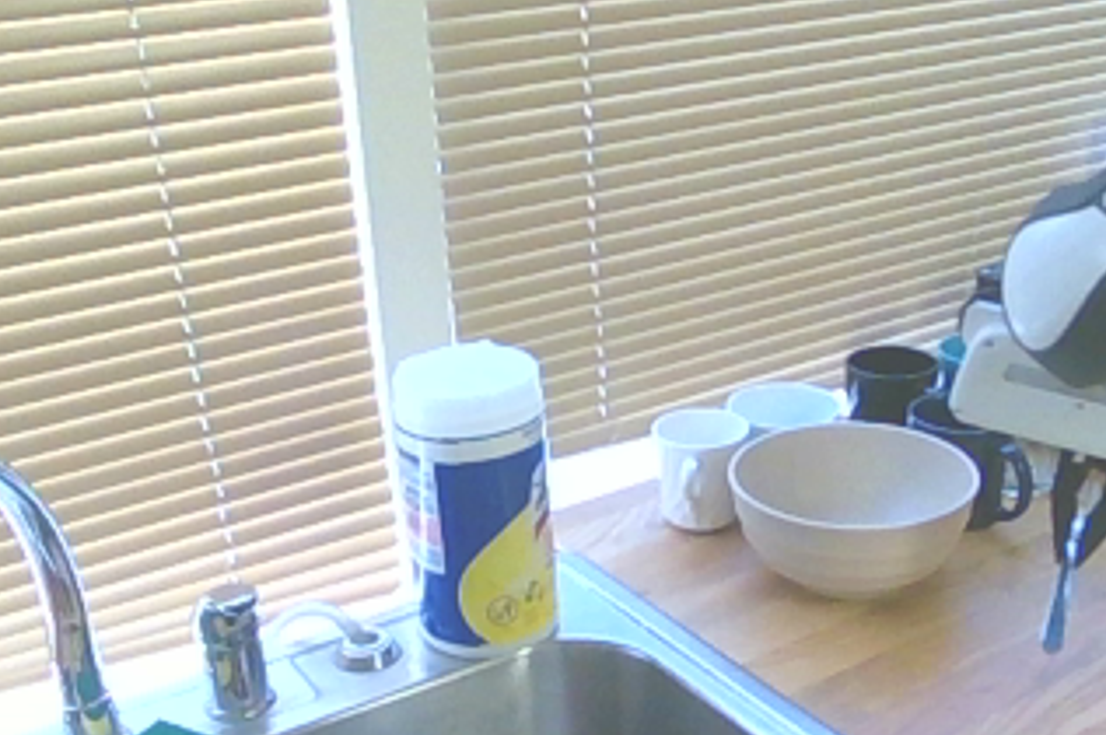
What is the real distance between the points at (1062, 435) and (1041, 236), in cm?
23.0
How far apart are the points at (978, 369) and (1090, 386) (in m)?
0.19
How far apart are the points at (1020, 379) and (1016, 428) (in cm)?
3.5
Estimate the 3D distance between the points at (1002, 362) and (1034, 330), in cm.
18.3
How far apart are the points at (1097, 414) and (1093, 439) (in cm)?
1.8
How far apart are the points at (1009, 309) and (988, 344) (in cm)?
16.4
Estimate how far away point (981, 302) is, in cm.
85.7
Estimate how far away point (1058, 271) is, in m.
0.65
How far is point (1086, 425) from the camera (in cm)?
85.0
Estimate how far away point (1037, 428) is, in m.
0.87
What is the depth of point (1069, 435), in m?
0.86
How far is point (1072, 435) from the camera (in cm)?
85.9
